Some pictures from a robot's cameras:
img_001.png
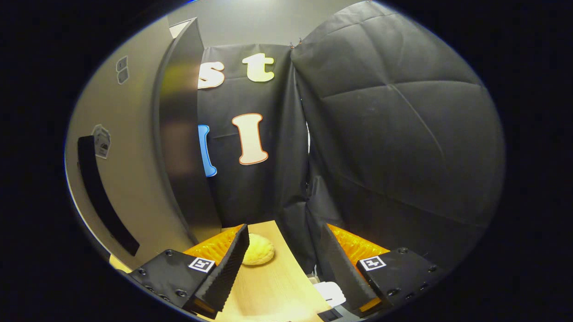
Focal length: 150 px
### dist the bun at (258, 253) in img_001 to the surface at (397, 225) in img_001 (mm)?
498 mm

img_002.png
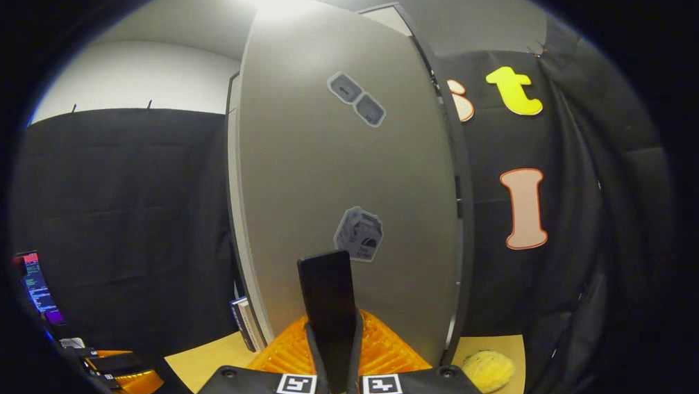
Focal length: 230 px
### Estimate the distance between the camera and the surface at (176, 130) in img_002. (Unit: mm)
1171 mm

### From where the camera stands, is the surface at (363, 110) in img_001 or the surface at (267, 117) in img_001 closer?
the surface at (363, 110) in img_001

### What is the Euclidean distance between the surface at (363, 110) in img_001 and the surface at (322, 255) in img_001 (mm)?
970 mm

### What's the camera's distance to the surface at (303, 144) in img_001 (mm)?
793 mm

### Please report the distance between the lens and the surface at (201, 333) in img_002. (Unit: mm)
925 mm

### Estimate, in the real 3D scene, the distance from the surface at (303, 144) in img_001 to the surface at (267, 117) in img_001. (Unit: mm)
252 mm

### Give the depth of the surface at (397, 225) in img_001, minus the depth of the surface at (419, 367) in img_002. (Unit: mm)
279 mm

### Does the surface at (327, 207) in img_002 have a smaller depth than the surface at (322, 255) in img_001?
yes

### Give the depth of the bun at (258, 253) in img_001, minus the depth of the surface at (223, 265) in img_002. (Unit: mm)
-780 mm

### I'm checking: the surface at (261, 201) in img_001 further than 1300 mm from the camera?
no

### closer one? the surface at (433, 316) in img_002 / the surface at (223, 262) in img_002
the surface at (433, 316) in img_002

